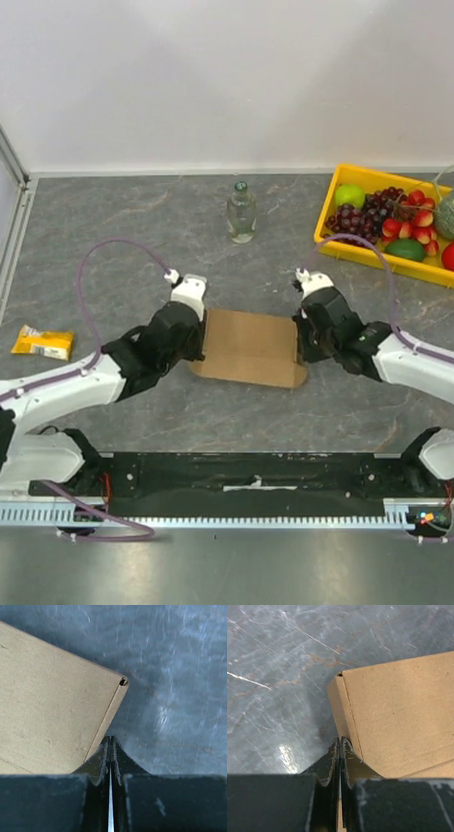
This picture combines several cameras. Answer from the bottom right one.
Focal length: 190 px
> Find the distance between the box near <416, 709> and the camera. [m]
About 0.151 m from the camera.
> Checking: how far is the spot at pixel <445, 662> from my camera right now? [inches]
I'd say 6.1 in.
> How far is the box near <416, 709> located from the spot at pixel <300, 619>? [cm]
I'd say 16.8 cm.
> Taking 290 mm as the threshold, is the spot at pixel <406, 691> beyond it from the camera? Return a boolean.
false
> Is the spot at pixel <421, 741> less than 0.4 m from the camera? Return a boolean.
true
